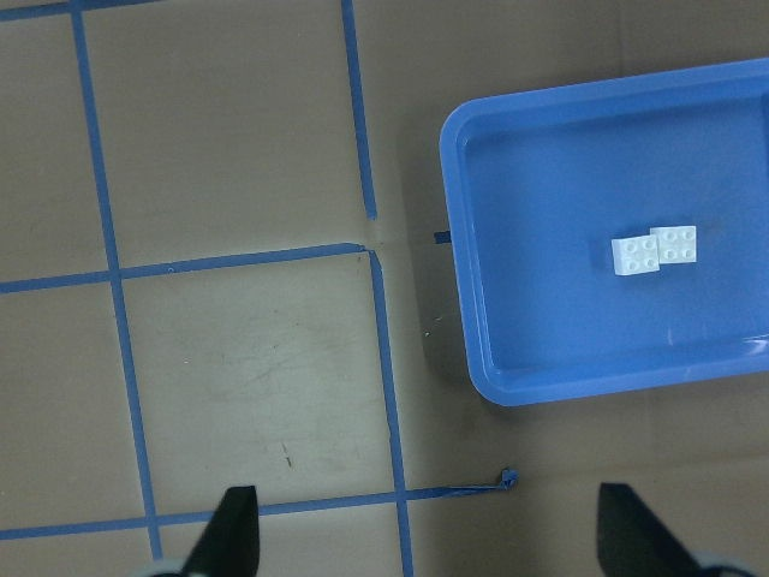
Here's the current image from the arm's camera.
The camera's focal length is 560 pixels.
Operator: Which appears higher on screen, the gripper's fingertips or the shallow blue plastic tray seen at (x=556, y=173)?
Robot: The shallow blue plastic tray seen at (x=556, y=173) is higher in the picture.
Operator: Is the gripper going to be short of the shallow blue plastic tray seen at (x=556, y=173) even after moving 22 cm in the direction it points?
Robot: yes
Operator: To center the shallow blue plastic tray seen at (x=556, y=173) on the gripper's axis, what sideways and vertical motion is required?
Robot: It's 14.0 cm to the right and 12.6 cm up in the gripper's frame.
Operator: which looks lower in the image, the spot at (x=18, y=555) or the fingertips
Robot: The spot at (x=18, y=555) is lower in the image.
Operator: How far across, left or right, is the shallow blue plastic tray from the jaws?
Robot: Should be 14.0 cm to the right.
